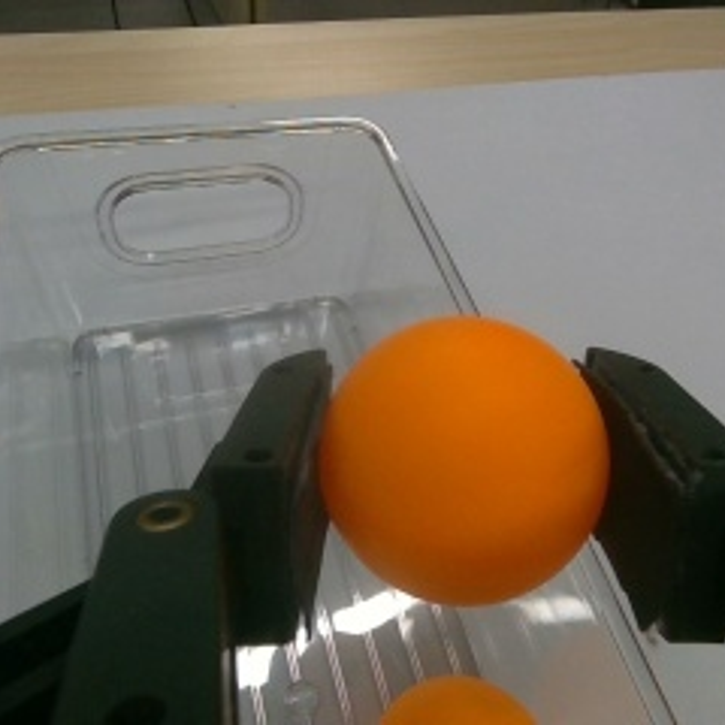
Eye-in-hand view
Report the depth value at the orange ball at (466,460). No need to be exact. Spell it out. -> Seven centimetres
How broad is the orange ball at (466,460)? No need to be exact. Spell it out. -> Three centimetres
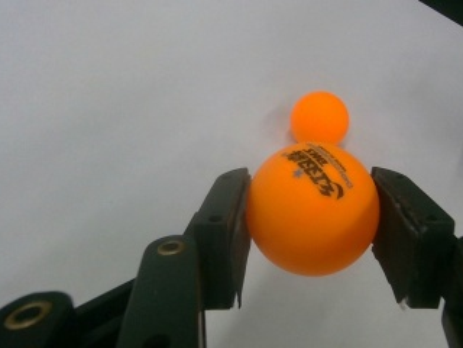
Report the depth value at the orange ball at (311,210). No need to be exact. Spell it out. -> Seven centimetres
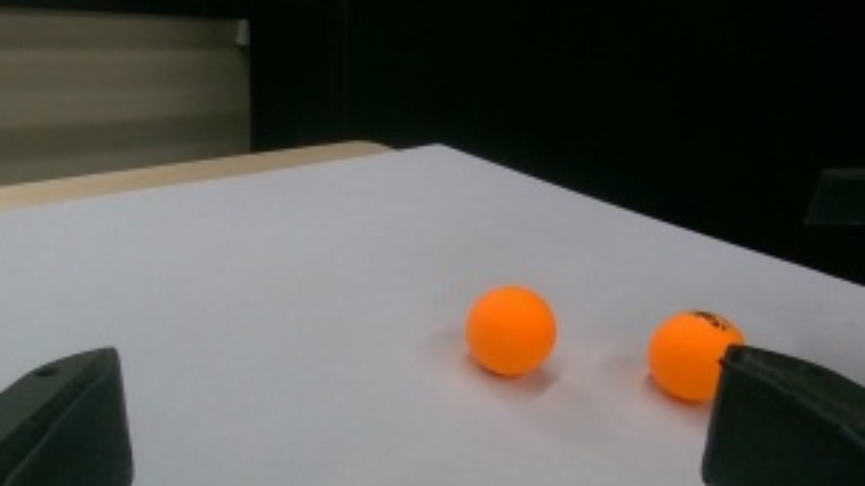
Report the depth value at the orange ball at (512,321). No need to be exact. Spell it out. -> Twenty-six centimetres
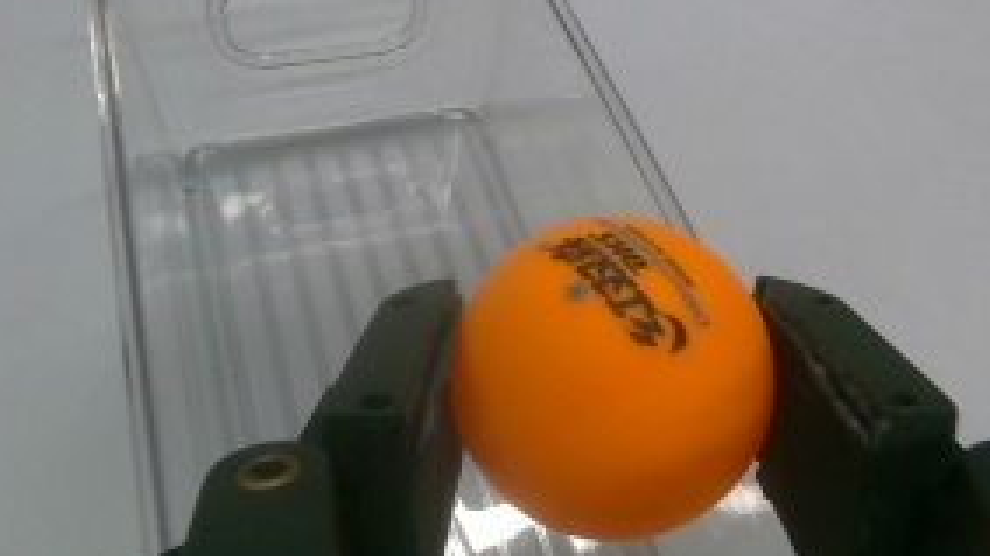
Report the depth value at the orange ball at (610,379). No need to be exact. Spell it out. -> Seven centimetres
